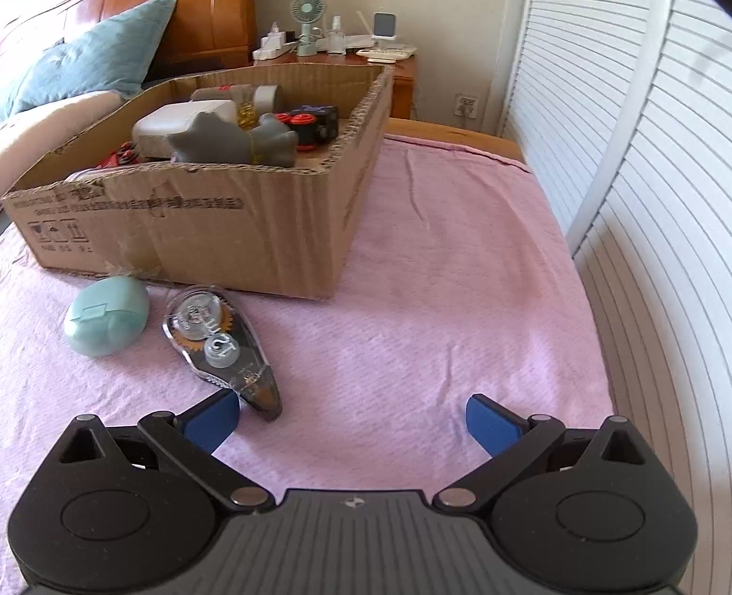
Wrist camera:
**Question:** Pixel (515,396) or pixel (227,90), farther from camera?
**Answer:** pixel (227,90)

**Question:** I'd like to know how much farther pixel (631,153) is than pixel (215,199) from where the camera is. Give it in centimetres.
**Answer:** 21.2cm

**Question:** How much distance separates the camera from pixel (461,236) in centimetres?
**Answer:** 22.8cm

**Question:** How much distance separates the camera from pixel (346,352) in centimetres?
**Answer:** 16.7cm

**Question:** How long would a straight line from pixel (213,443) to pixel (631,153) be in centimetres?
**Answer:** 54.0cm

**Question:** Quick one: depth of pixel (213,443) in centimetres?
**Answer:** 10.2cm

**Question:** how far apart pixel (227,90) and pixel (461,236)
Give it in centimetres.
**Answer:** 26.2cm

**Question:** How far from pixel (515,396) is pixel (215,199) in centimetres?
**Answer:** 16.2cm

